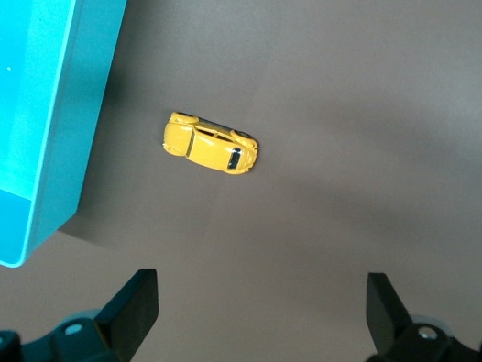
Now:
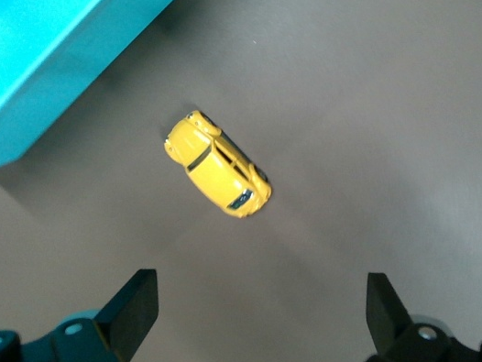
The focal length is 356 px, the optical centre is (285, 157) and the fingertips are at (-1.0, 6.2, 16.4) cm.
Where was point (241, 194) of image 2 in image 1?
[232, 154]
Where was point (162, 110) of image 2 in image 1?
[151, 125]
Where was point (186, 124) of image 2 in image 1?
[171, 125]
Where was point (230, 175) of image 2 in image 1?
[217, 144]
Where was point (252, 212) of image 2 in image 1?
[250, 164]
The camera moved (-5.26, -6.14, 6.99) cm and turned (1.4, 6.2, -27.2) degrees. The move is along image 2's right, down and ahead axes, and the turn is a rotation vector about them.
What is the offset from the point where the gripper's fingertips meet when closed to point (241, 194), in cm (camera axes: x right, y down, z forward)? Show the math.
Same point in image 1: (232, 154)
Lens distortion: small
With the camera's turn undone = (232, 154) rotated by (-1.4, -6.2, 27.2) degrees = (199, 129)
Parallax in y = 129 - 194 = -65 px
Pixels from centre = 129 - 157 = -28 px
Depth = (focal length × move down - pixels from centre × move ahead) / parallax = (356 × (-6.14) - (-28) × 6.99) / (-65) = (-2185.84 - (-195.72)) / (-65) = -1990.12 / (-65) = 30.6 cm
Right of the camera = (x - centre x) × depth / focal length = (241 - 285) × 30.6 / 356 = -3.8 cm
Down from the camera = (y - centre y) × depth / focal length = (194 - 157) × 30.6 / 356 = 3.2 cm
From the fingertips = (right, down, depth) - fingertips = (-3.8, 3.2, 30.6) - (-1.0, 6.2, 16.4) = (-2.8, -3.0, 14.2) cm
Would the fingertips close on that exact spot? no
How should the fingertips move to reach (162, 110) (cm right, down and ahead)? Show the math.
Same point in image 1: (151, 125)
Lens distortion: small
With the camera's turn undone = (151, 125) rotated by (-1.4, -6.2, 27.2) degrees = (136, 63)
Parallax in y = 63 - 110 = -47 px
Pixels from centre = 63 - 157 = -94 px
Depth = (focal length × move down - pixels from centre × move ahead) / parallax = (356 × (-6.14) - (-94) × 6.99) / (-47) = (-2185.84 - (-657.06)) / (-47) = -1528.78 / (-47) = 32.5 cm
Right of the camera = (x - centre x) × depth / focal length = (162 - 285) × 32.5 / 356 = -11.2 cm
Down from the camera = (y - centre y) × depth / focal length = (110 - 157) × 32.5 / 356 = -4.3 cm
From the fingertips = (right, down, depth) - fingertips = (-11.2, -4.3, 32.5) - (-1.0, 6.2, 16.4) = (-10.2, -10.5, 16.1) cm
Would the fingertips close on that exact spot? no
